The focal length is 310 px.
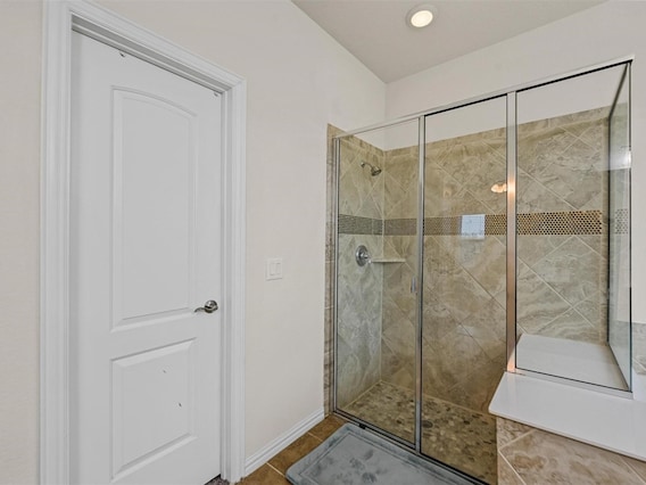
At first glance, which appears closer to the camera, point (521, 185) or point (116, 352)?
point (116, 352)

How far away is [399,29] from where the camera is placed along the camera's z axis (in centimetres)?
204

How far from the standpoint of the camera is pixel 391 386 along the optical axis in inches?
86.0

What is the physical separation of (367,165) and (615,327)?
65.9 inches

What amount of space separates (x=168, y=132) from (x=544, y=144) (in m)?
1.93

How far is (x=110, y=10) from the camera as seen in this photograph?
1.15 meters

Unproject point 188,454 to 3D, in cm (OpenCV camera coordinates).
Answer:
(-63, 99, 146)

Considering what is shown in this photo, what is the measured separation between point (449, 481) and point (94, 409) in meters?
1.65

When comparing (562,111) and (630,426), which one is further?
(562,111)

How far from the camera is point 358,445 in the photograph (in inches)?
70.8

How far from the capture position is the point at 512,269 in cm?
150

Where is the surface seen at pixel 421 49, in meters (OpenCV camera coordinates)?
(0.74, -1.43, 2.24)

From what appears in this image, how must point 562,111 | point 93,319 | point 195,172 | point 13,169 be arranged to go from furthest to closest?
1. point 562,111
2. point 195,172
3. point 93,319
4. point 13,169

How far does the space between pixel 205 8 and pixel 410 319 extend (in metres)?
2.06

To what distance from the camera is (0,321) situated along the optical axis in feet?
3.15

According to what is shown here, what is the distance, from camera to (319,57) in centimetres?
205

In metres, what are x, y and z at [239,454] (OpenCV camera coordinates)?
(-0.42, 1.07, 1.56)

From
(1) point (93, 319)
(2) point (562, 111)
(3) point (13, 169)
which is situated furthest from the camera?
(2) point (562, 111)

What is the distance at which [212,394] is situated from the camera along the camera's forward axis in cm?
156

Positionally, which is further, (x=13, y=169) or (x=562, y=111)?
(x=562, y=111)

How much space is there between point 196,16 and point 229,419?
6.27 feet

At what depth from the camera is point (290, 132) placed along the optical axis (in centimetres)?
184

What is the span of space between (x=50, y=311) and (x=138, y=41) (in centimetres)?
103
